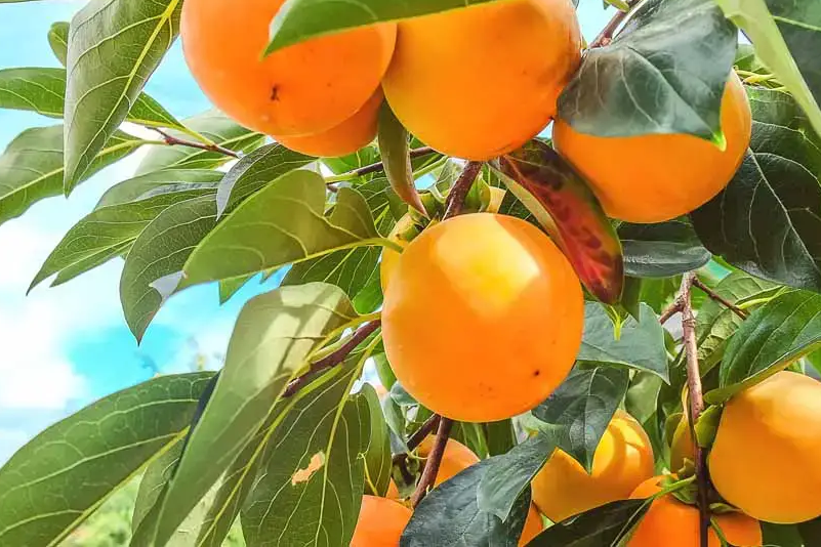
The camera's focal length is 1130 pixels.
Prompt: At what distance from the camera does the reddish leaf at (x=567, y=215) appear in inches? No need to be exact. Write numbers in words.
Response: fifteen inches

Prompt: In this image, which is closer: the point at (x=685, y=175) or the point at (x=294, y=455)?
Response: the point at (x=685, y=175)

Prompt: is the ripe persimmon at (x=245, y=33) further away than 7 inches from cam
Response: yep

Prompt: Please tell me the depth of the point at (x=464, y=252) as seen from the camera. [inches] No need to be exact. Write numbers in words.
Response: fourteen inches

Prompt: From where this photo was taken, how far away is the point at (x=406, y=46) in inches? No need to be exact. Write numbers in words.
Response: fourteen inches

